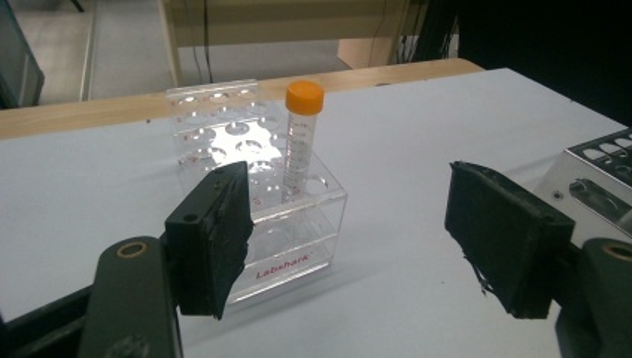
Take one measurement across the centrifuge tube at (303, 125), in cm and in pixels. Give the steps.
Physical size ≈ 6.3 cm
Opposite edges: (301, 192), (305, 81)
Apparent size = √((305 − 301)² + (192 − 81)²) = 111 px
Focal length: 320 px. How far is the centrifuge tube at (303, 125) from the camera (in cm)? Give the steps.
Distance = focal length × physical size ÷ apparent size = 320 × 6.3 ÷ 111 = 18.2 cm
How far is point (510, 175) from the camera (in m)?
0.342
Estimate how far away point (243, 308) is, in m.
0.206
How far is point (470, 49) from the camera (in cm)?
137.0
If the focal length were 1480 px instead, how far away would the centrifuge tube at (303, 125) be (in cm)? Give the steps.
Distance = focal length × physical size ÷ apparent size = 1480 × 6.3 ÷ 111 = 84.0 cm
